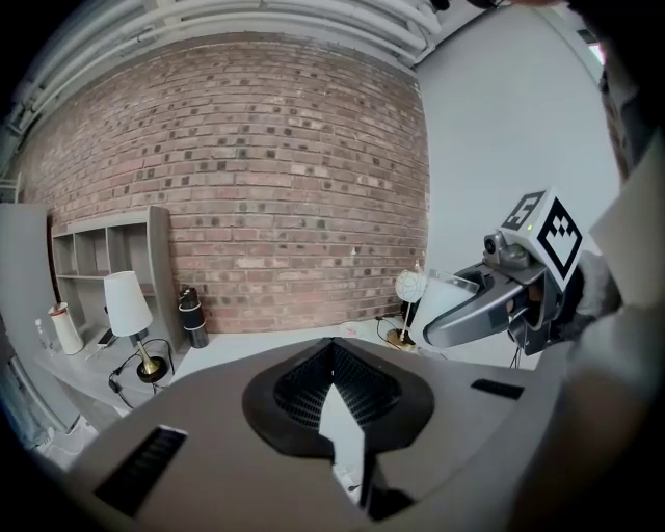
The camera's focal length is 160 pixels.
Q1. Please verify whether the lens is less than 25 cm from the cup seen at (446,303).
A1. Yes.

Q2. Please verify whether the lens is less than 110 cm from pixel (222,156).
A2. Yes.

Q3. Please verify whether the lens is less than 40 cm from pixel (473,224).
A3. No.

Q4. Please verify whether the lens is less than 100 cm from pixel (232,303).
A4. Yes.

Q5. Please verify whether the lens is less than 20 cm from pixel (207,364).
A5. No.

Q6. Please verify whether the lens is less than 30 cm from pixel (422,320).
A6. Yes.

